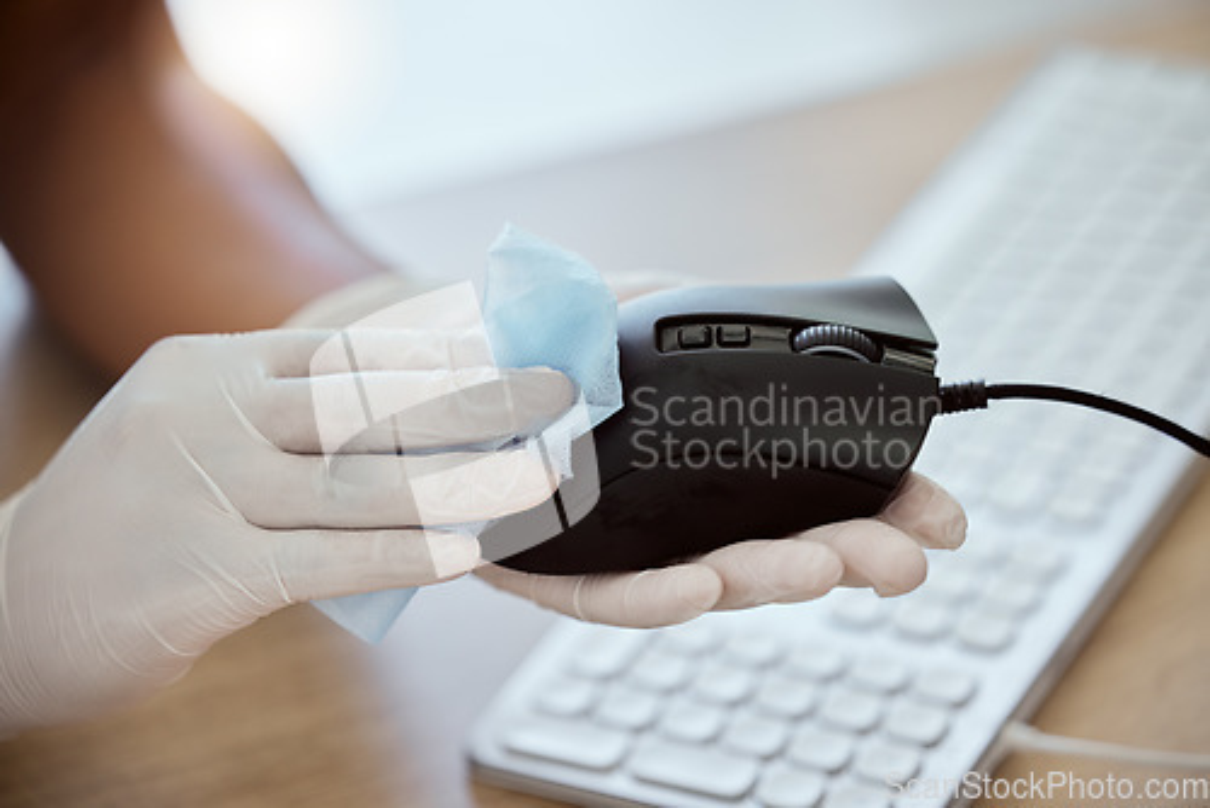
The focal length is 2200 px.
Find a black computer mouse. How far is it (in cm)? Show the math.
Pixel: (736, 424)
Endpoints: (485, 555), (925, 327)
Apparent span = √((925 - 485)² + (555 - 327)²) = 496 px
Real span ≈ 11.1 cm
Depth = focal length × real span / apparent span = 2200 × 11.1 / 496 = 49.2 cm
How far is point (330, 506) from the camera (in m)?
0.501
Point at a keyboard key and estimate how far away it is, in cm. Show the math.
Pixel: (567, 743)
Endpoints: (504, 736), (625, 751)
Apparent span = √((625 - 504)² + (751 - 736)²) = 122 px
Real span ≈ 2.9 cm
Depth = focal length × real span / apparent span = 2200 × 2.9 / 122 = 52.3 cm
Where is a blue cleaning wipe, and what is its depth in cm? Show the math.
Pixel: (523, 337)
Endpoints: (369, 642), (582, 260)
Apparent span = √((582 - 369)² + (642 - 260)²) = 437 px
Real span ≈ 9.9 cm
Depth = focal length × real span / apparent span = 2200 × 9.9 / 437 = 49.8 cm
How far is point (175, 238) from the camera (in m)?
0.714
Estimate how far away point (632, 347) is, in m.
0.504
